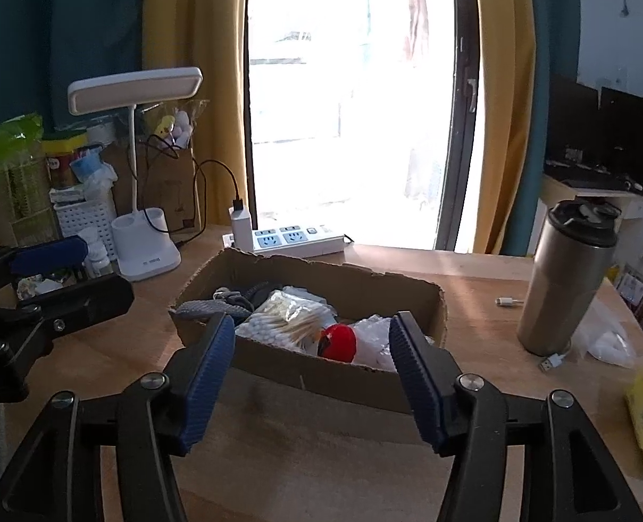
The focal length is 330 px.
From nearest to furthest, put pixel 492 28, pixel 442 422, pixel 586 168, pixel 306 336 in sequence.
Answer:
1. pixel 442 422
2. pixel 306 336
3. pixel 492 28
4. pixel 586 168

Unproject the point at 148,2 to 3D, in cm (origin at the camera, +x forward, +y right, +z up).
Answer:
(41.6, -33.4, 49.0)

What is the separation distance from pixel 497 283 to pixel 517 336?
115 mm

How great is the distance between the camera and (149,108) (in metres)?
0.459

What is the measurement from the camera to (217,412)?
10.79 inches

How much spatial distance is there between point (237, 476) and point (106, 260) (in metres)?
0.361

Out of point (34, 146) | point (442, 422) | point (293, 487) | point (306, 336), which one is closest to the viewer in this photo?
point (442, 422)

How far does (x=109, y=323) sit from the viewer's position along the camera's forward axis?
0.358 m

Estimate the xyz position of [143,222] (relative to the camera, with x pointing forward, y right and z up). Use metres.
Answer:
(0.456, -0.278, 0.056)

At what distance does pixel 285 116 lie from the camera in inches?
55.52

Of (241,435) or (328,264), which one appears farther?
(328,264)

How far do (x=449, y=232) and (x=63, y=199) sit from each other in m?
1.350

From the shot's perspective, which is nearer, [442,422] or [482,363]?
[442,422]

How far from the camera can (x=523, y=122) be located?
79.2cm

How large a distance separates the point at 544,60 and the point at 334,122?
39.02 inches

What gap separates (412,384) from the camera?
92 millimetres

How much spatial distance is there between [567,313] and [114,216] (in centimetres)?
67.2

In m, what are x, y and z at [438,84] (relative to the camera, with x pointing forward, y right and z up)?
(1.104, 0.473, 0.689)

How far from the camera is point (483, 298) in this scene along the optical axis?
16.19 inches

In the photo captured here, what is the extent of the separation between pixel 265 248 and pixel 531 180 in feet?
3.004

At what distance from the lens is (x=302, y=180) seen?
5.166 feet

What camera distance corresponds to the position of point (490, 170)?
2.794 ft

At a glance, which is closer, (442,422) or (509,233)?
(442,422)
